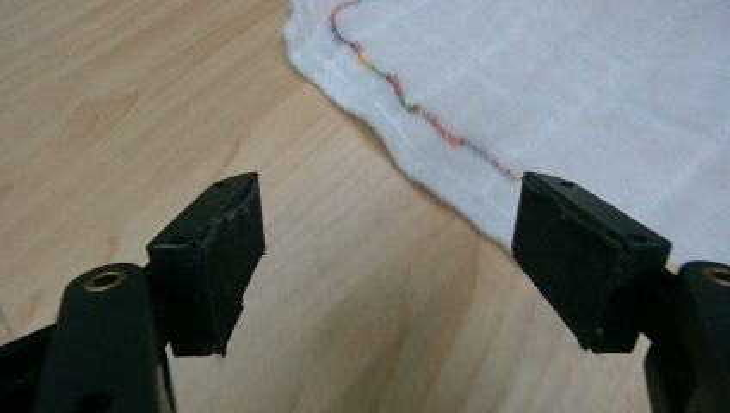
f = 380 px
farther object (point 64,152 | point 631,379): point 64,152
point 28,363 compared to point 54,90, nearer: point 28,363
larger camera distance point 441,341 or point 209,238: point 441,341
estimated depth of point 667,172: 15 cm
